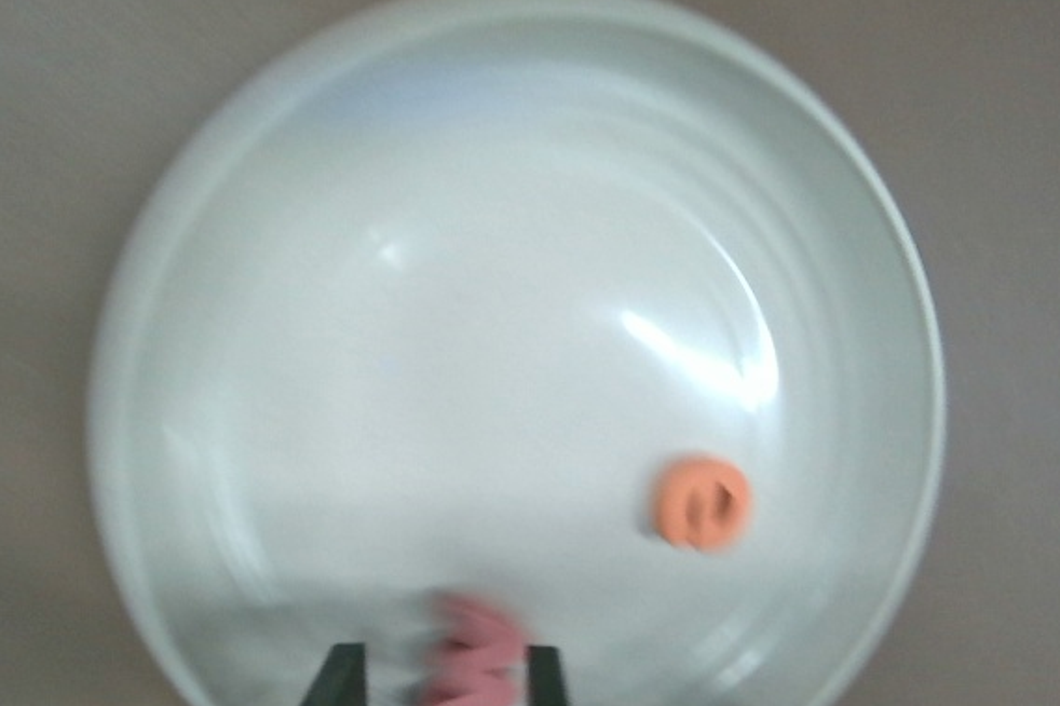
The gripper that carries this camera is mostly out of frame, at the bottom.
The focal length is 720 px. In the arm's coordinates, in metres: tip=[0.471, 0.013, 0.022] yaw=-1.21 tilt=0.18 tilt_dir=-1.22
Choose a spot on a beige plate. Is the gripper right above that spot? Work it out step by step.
Beige plate: pixel (364, 315)
Spot straight below the gripper: (436, 645)
Gap right in the image ≈ -0.016 m
Gap up in the image ≈ 0.085 m
Image right, in the arm's axes = (cos(yaw), sin(yaw)) = (cos(-1.21), sin(-1.21)) = (0.353, -0.936)
Image up, in the arm's axes = (-sin(yaw), cos(yaw)) = (0.936, 0.353)
Move = gap right × image right + gap up × image up = -0.016 × (0.353, -0.936) + 0.085 × (0.936, 0.353) = (0.074, 0.045) m
New position = tip + move = (0.471, 0.013) + (0.074, 0.045) = (0.545, 0.058) m
Length of the move = √(0.074² + 0.045²) = 0.087 m
Lined up (within 0.02 m)? 0.087 ≥ 0.02, so no
